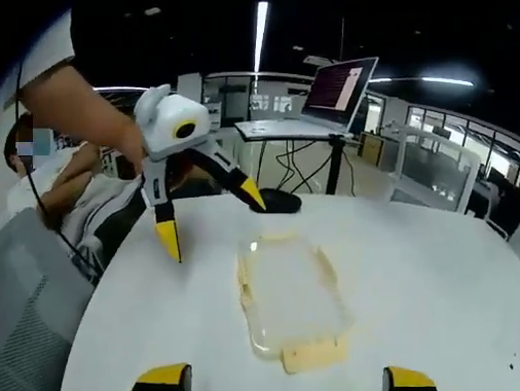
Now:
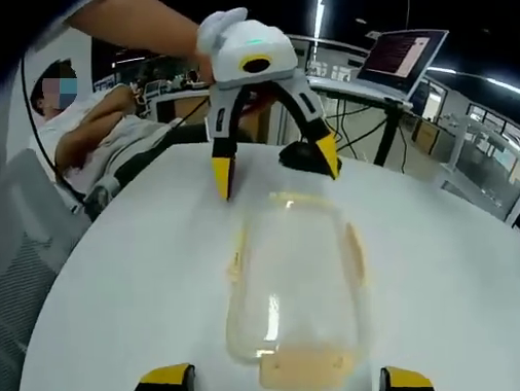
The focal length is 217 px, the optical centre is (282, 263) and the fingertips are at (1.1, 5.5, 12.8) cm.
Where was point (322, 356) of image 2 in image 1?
[323, 341]
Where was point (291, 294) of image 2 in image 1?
[288, 307]
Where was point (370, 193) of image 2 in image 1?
[329, 221]
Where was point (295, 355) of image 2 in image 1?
[305, 344]
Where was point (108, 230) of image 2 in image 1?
[115, 286]
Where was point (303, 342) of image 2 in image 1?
[306, 335]
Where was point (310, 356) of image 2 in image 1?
[315, 342]
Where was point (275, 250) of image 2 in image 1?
[268, 278]
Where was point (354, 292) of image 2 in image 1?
[332, 295]
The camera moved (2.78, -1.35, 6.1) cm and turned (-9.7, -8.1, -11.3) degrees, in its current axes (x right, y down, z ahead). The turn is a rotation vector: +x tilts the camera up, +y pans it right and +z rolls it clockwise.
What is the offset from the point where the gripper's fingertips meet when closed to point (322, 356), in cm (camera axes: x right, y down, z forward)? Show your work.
Same point in image 1: (323, 341)
Lens distortion: small
With the camera's turn undone = (323, 341) rotated by (9.7, 8.1, 11.3) degrees = (340, 313)
Parallax in y = 313 − 356 = -43 px
Pixels from centre = 313 − 263 = 50 px
Depth = (focal length × move down − pixels from centre × move ahead) ÷ parallax = (217 × (-1.35) − 50 × 6.1) ÷ (-43) = (-292.95 − 305) ÷ (-43) = -597.95 ÷ (-43) = 13.9 cm
Right of the camera ≈ 2.8 cm
Down from the camera ≈ 6.5 cm
Offset = (right, down, depth) − fingertips = (2.8, 6.5, 13.9) − (1.1, 5.5, 12.8) = (1.7, 1.0, 1.1) cm
Would the fingertips close on that exact spot? maybe
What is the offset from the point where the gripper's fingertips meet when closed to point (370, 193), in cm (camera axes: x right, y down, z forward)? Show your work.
Same point in image 1: (329, 221)
Lens distortion: too large to triangulate
Estimated depth ≈ 29.8 cm
Right of the camera ≈ 13.4 cm
Down from the camera ≈ -10.5 cm
Offset = (right, down, depth) − fingertips = (13.4, -10.5, 29.8) − (1.1, 5.5, 12.8) = (12.3, -16.0, 17.0) cm
Would the fingertips close on that exact spot? no
